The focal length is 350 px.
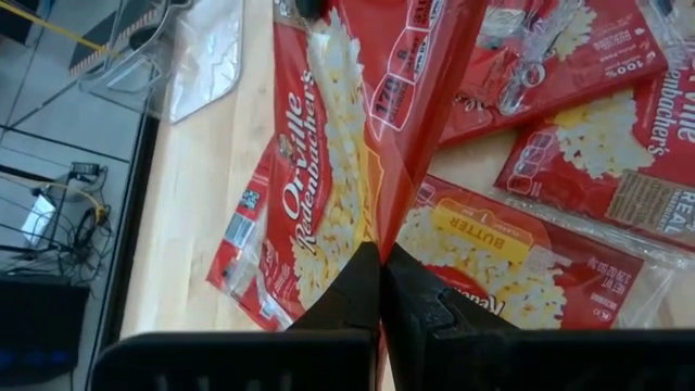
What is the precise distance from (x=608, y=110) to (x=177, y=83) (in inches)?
20.33

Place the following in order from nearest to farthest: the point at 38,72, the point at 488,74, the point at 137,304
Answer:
the point at 488,74
the point at 137,304
the point at 38,72

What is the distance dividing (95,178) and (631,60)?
297.9 cm

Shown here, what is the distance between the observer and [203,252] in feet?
1.204

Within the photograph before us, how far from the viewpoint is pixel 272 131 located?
0.369 meters

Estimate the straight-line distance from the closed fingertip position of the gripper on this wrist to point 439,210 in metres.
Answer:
0.133

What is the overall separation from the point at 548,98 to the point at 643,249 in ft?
0.323

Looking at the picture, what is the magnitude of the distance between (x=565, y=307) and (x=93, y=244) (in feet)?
8.575

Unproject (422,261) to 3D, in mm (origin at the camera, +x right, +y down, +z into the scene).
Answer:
(48, 41, 231)

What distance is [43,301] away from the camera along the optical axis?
186.4 cm

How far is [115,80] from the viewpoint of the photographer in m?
0.399

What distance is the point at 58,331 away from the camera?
1877mm

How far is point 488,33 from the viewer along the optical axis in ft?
0.774

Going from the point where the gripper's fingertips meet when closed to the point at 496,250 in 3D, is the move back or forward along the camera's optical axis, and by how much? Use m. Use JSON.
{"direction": "forward", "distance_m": 0.100}

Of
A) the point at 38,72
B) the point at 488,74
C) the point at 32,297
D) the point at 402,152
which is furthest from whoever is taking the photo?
the point at 38,72

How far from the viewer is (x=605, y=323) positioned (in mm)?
173

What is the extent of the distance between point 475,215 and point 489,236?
0.62 inches

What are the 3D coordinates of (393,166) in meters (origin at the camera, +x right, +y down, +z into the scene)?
(0.012, -0.009, 0.098)

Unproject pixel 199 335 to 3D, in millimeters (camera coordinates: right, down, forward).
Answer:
(-15, 14, 35)

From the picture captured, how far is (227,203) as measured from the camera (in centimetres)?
37.1

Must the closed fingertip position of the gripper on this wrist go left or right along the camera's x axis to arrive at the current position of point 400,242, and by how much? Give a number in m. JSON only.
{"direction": "right", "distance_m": 0.024}

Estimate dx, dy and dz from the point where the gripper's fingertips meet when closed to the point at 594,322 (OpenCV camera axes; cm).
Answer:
(11.3, 4.3, 6.6)

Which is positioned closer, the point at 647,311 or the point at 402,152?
the point at 402,152

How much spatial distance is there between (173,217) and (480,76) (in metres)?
0.361

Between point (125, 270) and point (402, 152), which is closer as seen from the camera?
point (402, 152)

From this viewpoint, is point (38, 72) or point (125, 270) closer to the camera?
point (125, 270)

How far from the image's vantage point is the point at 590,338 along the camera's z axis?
0.035 m
